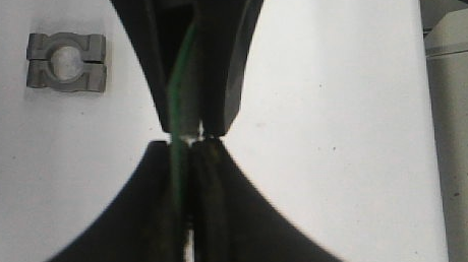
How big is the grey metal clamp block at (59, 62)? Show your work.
Real span ≈ 4.9 cm
Edge pixels: (30, 62), (103, 62)
Span in the image = 103 - 30 = 73 px
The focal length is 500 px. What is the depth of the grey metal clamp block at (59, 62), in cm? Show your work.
Depth = focal length × real span / span in the image = 500 × 4.9 / 73 = 33.6 cm
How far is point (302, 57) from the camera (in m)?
0.336
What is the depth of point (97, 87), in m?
0.329
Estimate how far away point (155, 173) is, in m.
0.099
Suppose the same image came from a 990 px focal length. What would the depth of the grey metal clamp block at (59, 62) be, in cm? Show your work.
Depth = focal length × real span / span in the image = 990 × 4.9 / 73 = 66.5 cm
